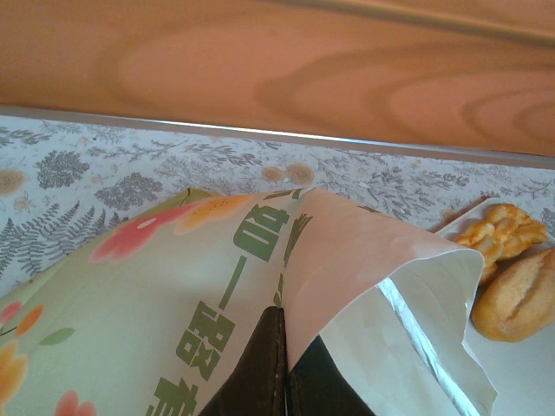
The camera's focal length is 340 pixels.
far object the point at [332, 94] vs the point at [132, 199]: point at [332, 94]
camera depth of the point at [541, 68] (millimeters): 495
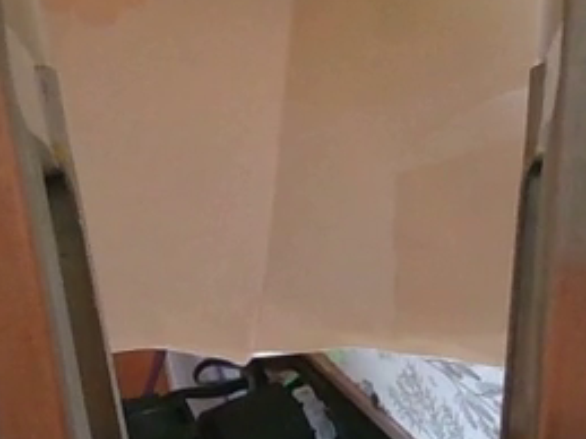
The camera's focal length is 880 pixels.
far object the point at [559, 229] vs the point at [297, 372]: point at [297, 372]
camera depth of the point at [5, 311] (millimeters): 75
